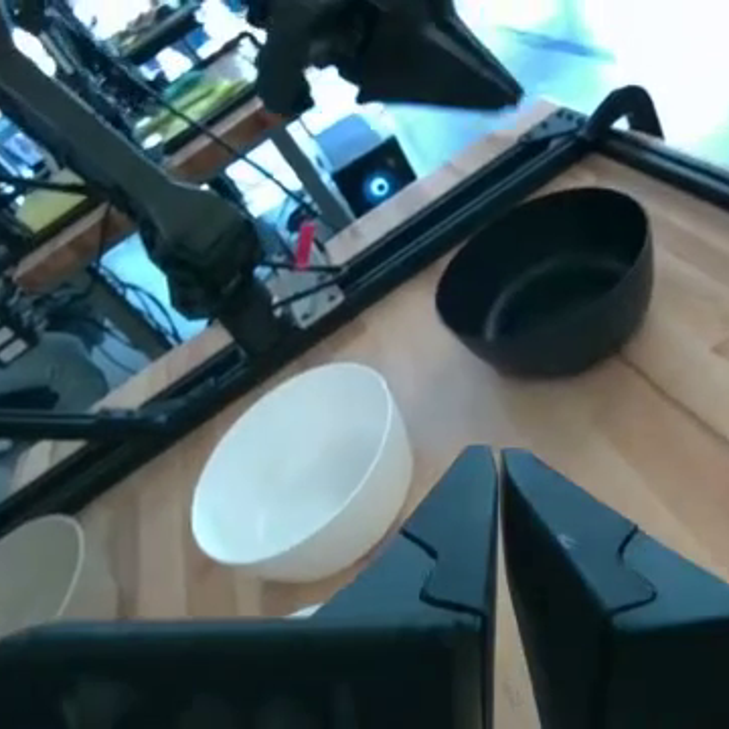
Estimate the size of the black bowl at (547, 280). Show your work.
Physical span ≈ 15.5 cm
Edge pixels: (479, 358), (634, 203)
Span in pixels = √((634 − 479)² + (358 − 203)²) = 219 px
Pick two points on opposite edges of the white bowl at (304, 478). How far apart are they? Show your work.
Physical span ≈ 15.0 cm
Edge pixels: (225, 563), (391, 397)
Span in pixels = √((391 − 225)² + (563 − 397)²) = 235 px
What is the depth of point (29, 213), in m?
1.637
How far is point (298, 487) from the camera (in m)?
0.493
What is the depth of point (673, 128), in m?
2.264
